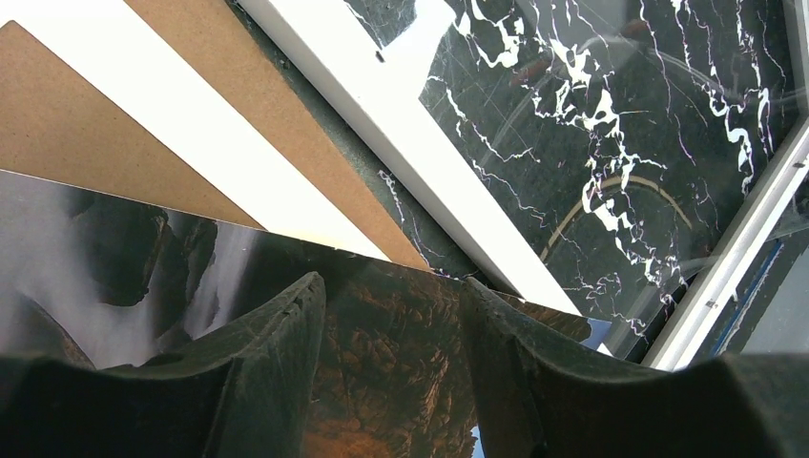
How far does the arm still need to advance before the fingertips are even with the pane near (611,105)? About 13.7 cm.
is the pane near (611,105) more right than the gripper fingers Yes.
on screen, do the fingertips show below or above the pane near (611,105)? Below.
